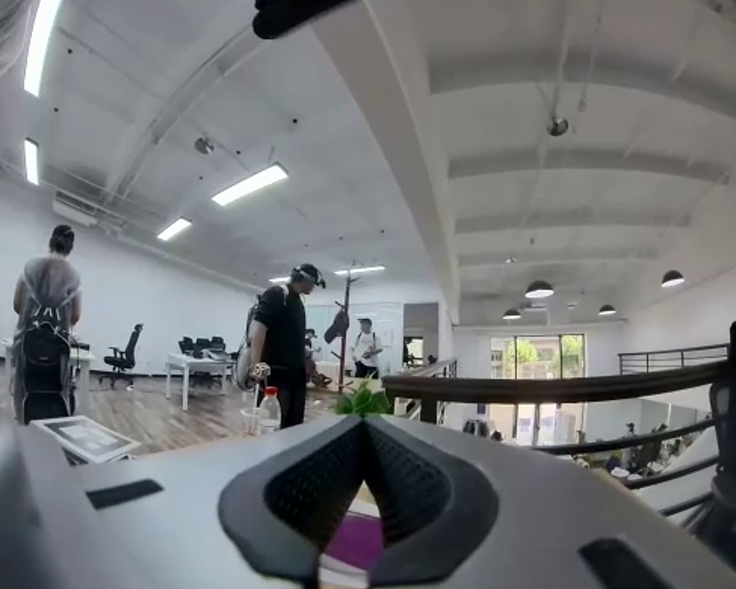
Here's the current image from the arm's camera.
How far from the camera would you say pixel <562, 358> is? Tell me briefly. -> The camera is separated from pixel <562, 358> by 18.3 feet.
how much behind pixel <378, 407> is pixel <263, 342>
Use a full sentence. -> The offset in depth of pixel <263, 342> relative to pixel <378, 407> is 3.0 feet.
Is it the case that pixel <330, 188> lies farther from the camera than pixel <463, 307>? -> No.
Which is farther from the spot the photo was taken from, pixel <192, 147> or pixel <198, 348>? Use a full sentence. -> Measured from the camera, the farther of pixel <192, 147> and pixel <198, 348> is pixel <198, 348>.
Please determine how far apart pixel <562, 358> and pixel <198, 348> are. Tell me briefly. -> Going straight from pixel <562, 358> to pixel <198, 348> covers 32.2 feet.
